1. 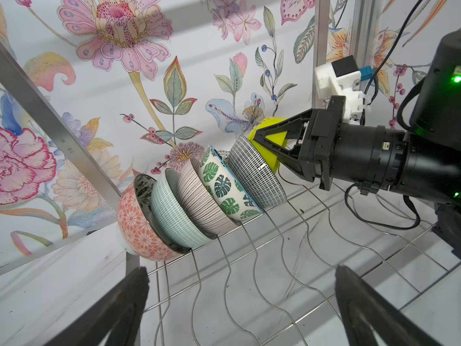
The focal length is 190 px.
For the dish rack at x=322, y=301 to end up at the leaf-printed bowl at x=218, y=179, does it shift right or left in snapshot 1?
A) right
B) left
B
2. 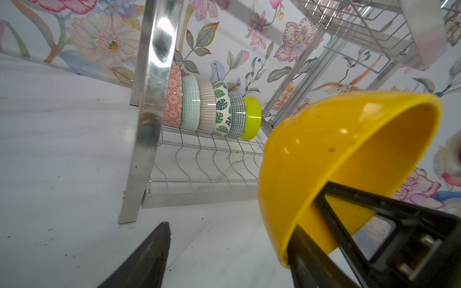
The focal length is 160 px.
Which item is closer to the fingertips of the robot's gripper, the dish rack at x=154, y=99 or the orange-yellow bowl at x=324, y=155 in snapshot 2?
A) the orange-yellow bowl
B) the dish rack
A
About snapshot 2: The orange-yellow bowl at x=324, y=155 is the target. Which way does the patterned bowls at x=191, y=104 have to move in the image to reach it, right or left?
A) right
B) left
A
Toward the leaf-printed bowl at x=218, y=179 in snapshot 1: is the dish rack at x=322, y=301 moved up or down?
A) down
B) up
B
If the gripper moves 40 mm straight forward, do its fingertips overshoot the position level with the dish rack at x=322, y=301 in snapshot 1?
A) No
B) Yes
A
